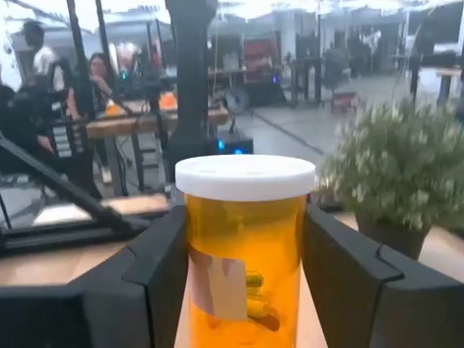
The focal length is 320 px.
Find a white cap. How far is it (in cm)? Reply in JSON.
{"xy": [232, 176], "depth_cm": 8.5}
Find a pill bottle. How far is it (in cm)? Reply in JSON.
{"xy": [245, 190], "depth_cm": 8.5}
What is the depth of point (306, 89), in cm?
454.5
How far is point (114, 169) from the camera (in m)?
1.88
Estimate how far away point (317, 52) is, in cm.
437.5
